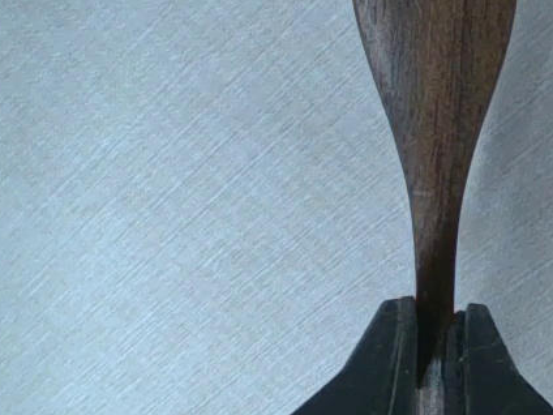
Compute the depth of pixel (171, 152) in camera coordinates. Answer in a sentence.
The depth is 193 millimetres.

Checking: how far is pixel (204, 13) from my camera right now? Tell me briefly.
About 180 millimetres.

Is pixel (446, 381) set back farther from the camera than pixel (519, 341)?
no

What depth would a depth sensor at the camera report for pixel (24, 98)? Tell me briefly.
202 millimetres, roughly.

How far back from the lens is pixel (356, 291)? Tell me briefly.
Close to 190 millimetres.

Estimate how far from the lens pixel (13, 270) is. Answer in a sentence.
I'd say 221 millimetres.

